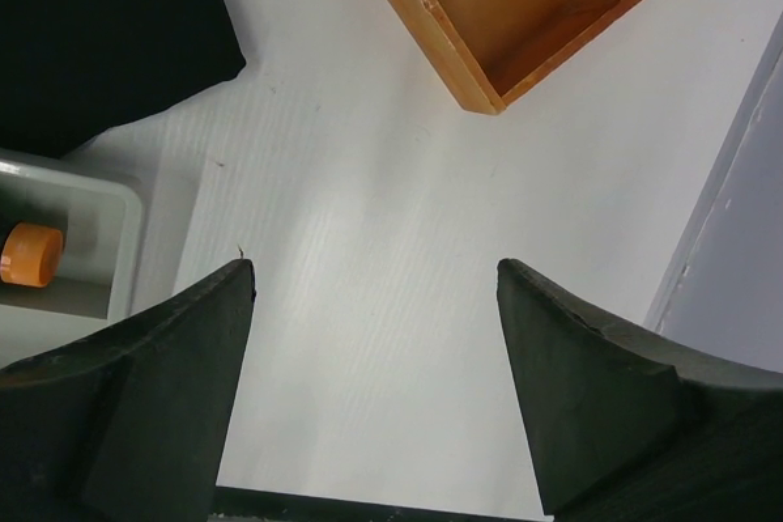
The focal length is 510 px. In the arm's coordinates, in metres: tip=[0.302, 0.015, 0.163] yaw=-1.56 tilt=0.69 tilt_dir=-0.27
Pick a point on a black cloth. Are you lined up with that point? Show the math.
Black cloth: pixel (96, 13)
Going straight down, the gripper lands at: (318, 181)
Gap right in the image ≈ -0.099 m
Gap up in the image ≈ 0.085 m
Image right, in the arm's axes = (cos(yaw), sin(yaw)) = (cos(-1.56), sin(-1.56)) = (0.011, -1.000)
Image up, in the arm's axes = (-sin(yaw), cos(yaw)) = (1.000, 0.011)
Move = gap right · image right + gap up · image up = -0.099 · (0.011, -1.000) + 0.085 · (1.000, 0.011) = (0.084, 0.100) m
Goal = tip + move = (0.302, 0.015) + (0.084, 0.100) = (0.386, 0.115) m
Length of the move = √(0.084² + 0.100²) = 0.131 m
Lined up (within 0.02 m)? 0.131 ≥ 0.02, so no
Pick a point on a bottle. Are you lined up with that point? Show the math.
Bottle: pixel (5, 251)
Going straight down, the gripper lands at: (318, 181)
Gap right in the image ≈ -0.146 m
Gap up in the image ≈ -0.018 m
Image right, in the arm's axes = (cos(yaw), sin(yaw)) = (cos(-1.56), sin(-1.56)) = (0.011, -1.000)
Image up, in the arm's axes = (-sin(yaw), cos(yaw)) = (1.000, 0.011)
Move = gap right · image right + gap up · image up = -0.146 · (0.011, -1.000) + (-0.018) · (1.000, 0.011) = (-0.020, 0.146) m
Goal = tip + move = (0.302, 0.015) + (-0.020, 0.146) = (0.282, 0.161) m
Length of the move = √((-0.020)² + 0.146²) = 0.147 m
Lined up (within 0.02 m)? 0.147 ≥ 0.02, so no
